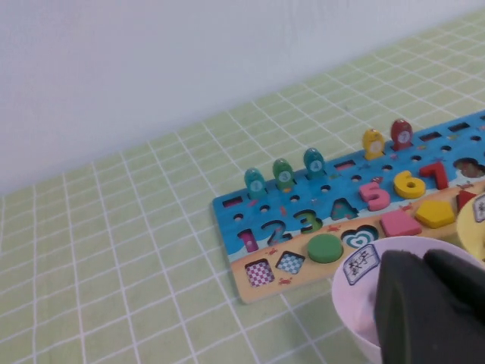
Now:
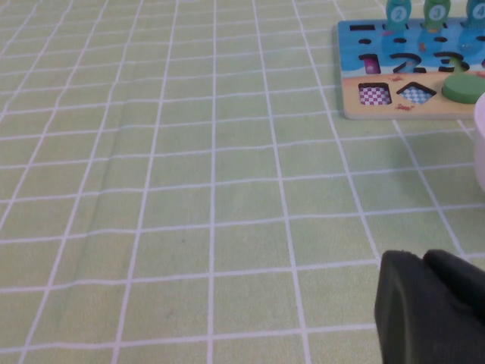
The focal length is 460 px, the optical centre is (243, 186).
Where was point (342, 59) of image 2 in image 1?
[225, 241]
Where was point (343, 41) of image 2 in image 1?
[221, 221]
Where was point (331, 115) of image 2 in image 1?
[232, 304]
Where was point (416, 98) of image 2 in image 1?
[292, 266]
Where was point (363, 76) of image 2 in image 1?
[246, 256]
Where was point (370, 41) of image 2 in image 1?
[242, 215]
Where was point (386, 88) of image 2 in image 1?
[266, 262]
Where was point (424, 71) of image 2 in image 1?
[291, 237]
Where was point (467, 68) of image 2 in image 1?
[321, 224]
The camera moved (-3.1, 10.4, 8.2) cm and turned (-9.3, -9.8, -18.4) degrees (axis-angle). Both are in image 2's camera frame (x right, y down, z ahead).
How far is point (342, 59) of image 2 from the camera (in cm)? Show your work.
Same point in image 1: (225, 241)
Lens distortion: small
With the camera's turn undone = (225, 241) rotated by (9.3, 9.8, 18.4) degrees = (298, 171)
Shift in y = 171 - 59 = 112 px
Pixels from centre = 171 - 186 = -15 px
Depth = (focal length * move down - pixels from centre * move ahead) / shift = (460 * 10.4 - (-15) * 8.2) / 112 = (4784 - (-123)) / 112 = 4907 / 112 = 43.8 cm
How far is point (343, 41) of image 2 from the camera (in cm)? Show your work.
Same point in image 1: (221, 221)
Lens distortion: small
With the camera's turn undone = (221, 221) rotated by (9.3, 9.8, 18.4) degrees = (301, 151)
Shift in y = 151 - 41 = 110 px
Pixels from centre = 151 - 186 = -35 px
Depth = (focal length * move down - pixels from centre * move ahead) / shift = (460 * 10.4 - (-35) * 8.2) / 110 = (4784 - (-287)) / 110 = 5071 / 110 = 46.1 cm
